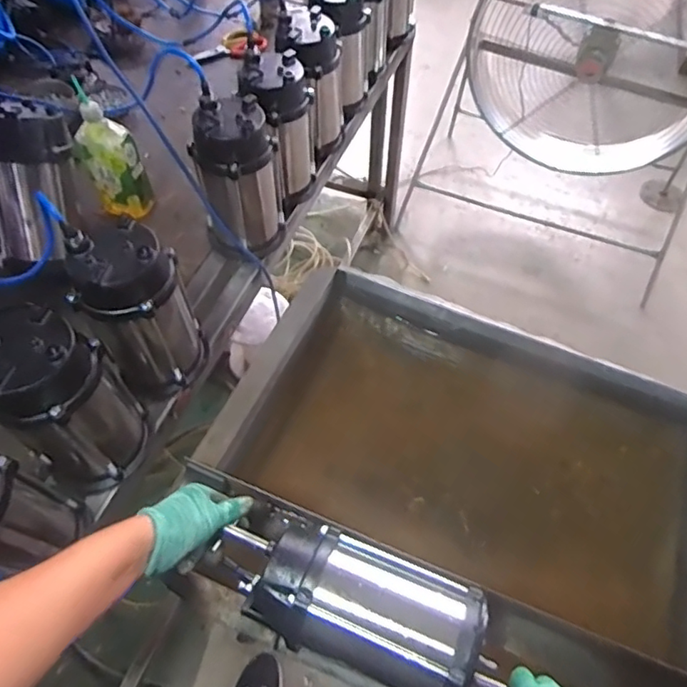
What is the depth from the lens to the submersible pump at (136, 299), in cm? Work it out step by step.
Edges: (69, 229), (186, 385)
True size across the view: about 27.5 cm
Size in pixels = sqrt((186 - 69)^2 + (385 - 229)^2) = 195 px
Focal length: about 550 px
Distance = focal length * true size / size in pixels = 550 * 27.5 / 195 = 77.6 cm
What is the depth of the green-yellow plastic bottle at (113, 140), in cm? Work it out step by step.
Edges: (73, 77), (139, 219)
True size across the view: about 28.5 cm
Size in pixels = sqrt((139 - 73)^2 + (219 - 77)^2) = 157 px
Distance = focal length * true size / size in pixels = 550 * 28.5 / 157 = 99.8 cm
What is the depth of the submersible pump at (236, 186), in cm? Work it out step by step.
Edges: (204, 94), (268, 254)
True size across the view: about 30.1 cm
Size in pixels = sqrt((268 - 204)^2 + (254 - 94)^2) = 172 px
Distance = focal length * true size / size in pixels = 550 * 30.1 / 172 = 96.2 cm
